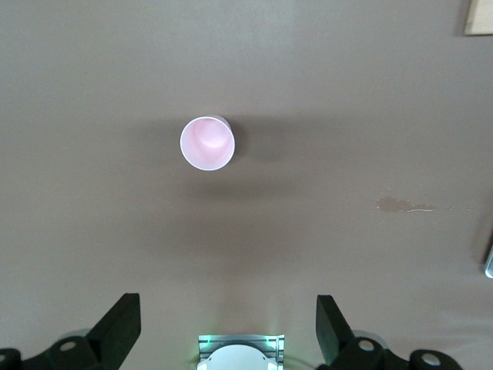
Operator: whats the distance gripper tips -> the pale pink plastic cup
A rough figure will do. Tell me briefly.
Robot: About 360 mm.
